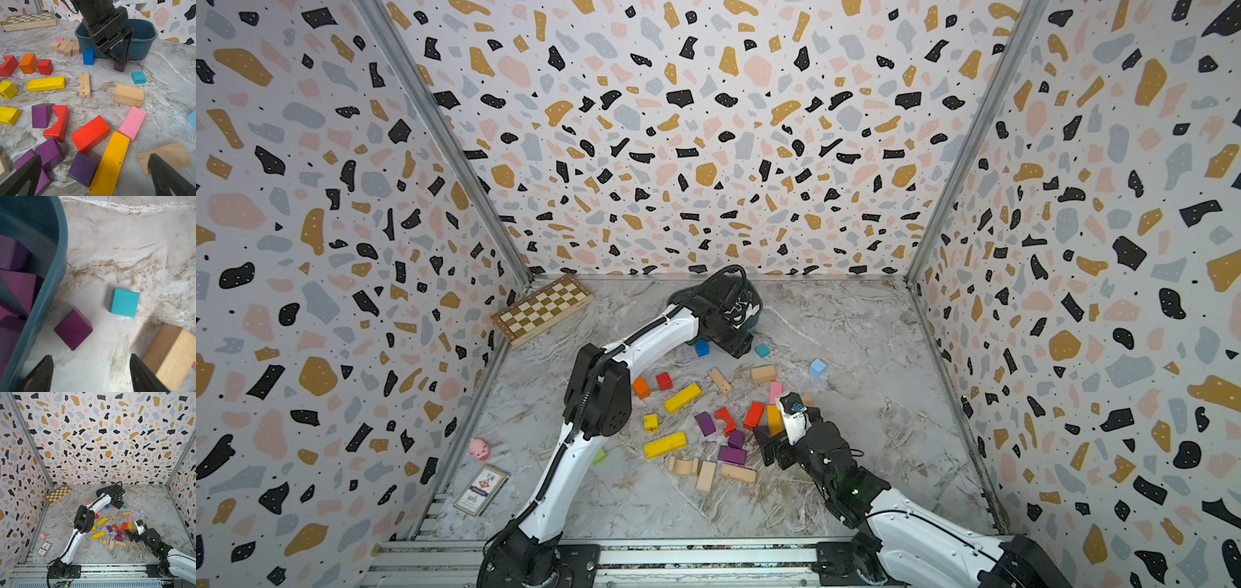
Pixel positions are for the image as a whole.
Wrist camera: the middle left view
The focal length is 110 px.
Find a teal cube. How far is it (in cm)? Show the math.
Position in the image: (124, 303)
Endpoints: (110, 299), (137, 305)
Size in the image = sqrt((137 - 110)^2 + (305 - 299)^2) = 28 px
Real size: about 3.2 cm
Distance from the camera = focal length * real size / size in the image = 110 * 3.2 / 28 = 12.6 cm
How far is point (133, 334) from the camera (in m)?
0.140
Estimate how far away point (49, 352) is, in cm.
13.3
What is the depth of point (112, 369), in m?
0.137
